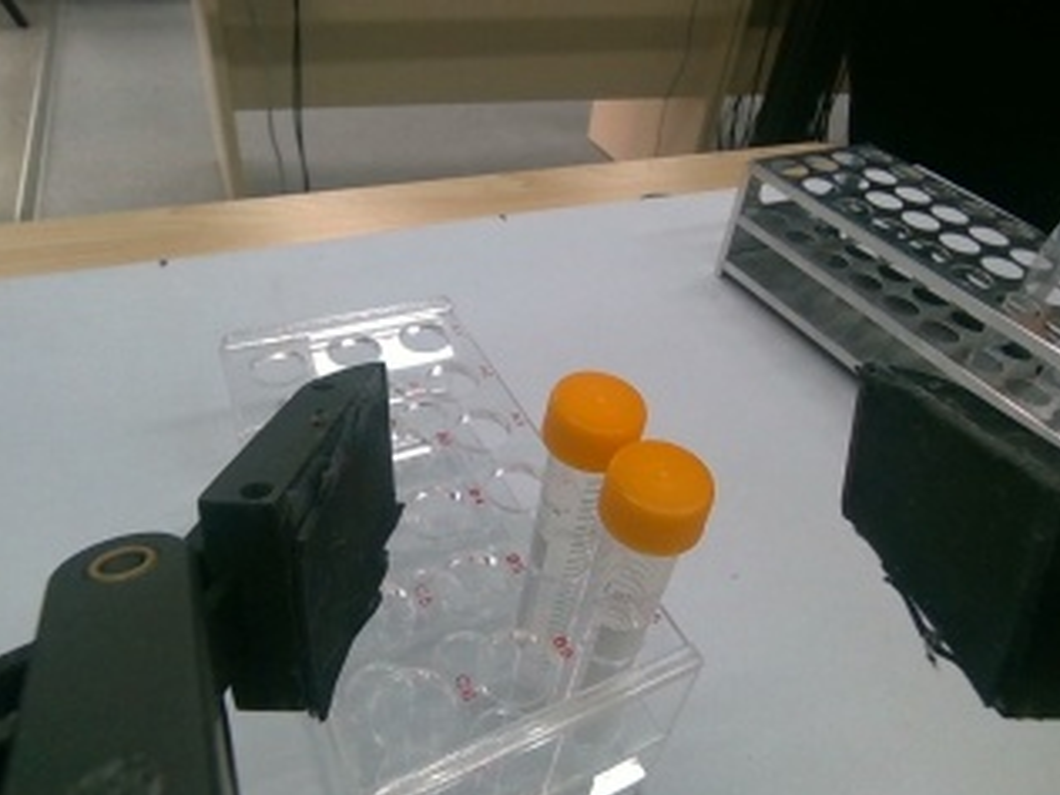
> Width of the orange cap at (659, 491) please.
around 2.0 cm
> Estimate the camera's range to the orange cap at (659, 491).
around 13.4 cm
